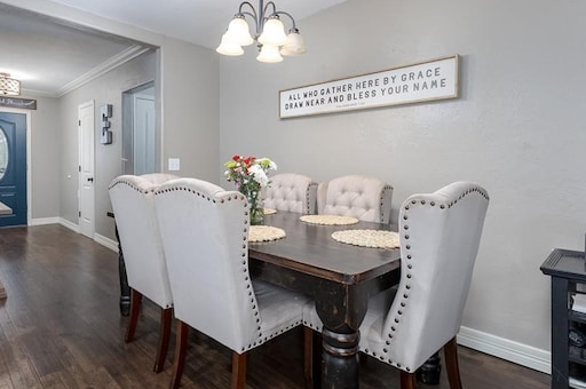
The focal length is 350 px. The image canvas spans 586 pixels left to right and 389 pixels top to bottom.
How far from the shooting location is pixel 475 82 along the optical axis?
230cm

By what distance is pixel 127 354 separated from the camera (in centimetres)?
200

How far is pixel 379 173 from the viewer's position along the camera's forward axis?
2.75 metres

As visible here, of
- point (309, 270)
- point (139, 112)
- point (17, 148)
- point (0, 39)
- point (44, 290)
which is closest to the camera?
point (309, 270)

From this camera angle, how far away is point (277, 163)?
11.6ft

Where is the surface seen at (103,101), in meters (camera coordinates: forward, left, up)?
(4.90, 2.72, 1.34)

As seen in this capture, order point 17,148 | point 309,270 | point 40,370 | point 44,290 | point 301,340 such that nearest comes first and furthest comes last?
point 309,270, point 40,370, point 301,340, point 44,290, point 17,148

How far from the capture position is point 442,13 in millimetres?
2426

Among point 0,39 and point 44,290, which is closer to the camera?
point 44,290

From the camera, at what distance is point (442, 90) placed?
240 cm

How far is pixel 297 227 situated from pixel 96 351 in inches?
55.6

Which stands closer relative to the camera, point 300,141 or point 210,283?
point 210,283

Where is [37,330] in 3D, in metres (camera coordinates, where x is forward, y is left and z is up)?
(2.22, 1.72, -0.91)

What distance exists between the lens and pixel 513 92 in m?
2.16

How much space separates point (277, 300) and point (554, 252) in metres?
1.43

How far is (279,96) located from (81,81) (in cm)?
383

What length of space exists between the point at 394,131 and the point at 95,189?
4.37m

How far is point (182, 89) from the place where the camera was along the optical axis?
12.4ft

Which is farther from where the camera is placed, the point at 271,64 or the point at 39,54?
the point at 39,54

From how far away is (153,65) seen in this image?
149 inches

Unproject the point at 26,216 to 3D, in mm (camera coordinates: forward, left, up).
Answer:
(6051, 4851, -406)

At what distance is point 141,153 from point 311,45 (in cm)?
266

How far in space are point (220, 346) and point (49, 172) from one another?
236 inches
